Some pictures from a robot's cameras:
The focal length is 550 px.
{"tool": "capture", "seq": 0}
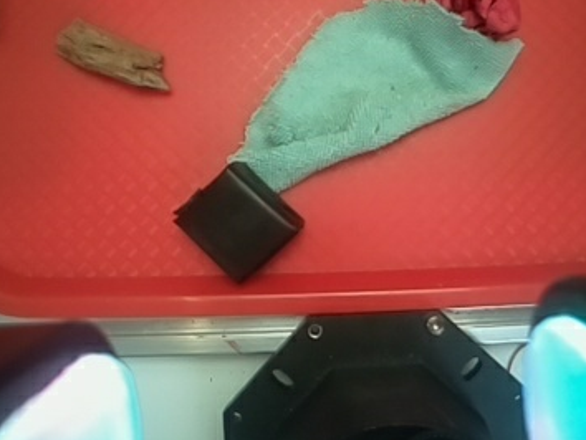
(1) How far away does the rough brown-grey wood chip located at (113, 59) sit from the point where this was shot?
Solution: 10.7 inches
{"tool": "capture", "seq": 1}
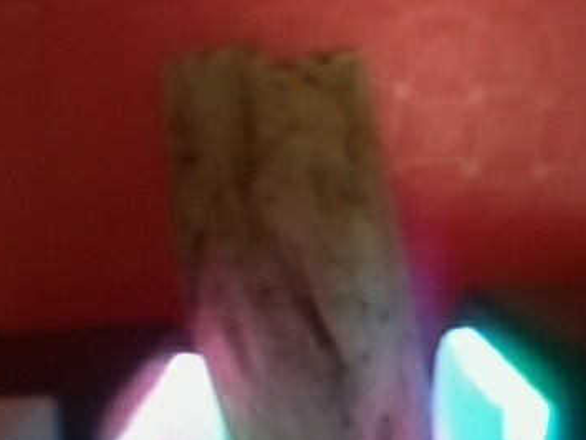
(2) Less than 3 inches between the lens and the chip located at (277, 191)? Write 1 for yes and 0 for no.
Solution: 1
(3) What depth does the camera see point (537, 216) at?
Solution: 2.3 inches
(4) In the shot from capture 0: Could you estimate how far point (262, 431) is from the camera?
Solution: 10.6 inches
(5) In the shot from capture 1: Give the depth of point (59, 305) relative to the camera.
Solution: 2.6 inches
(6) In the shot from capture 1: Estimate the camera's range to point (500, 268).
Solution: 2.4 inches
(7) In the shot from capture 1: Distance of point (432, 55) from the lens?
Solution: 2.3 inches
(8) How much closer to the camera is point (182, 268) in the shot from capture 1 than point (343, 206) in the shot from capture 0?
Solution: 8.6 inches
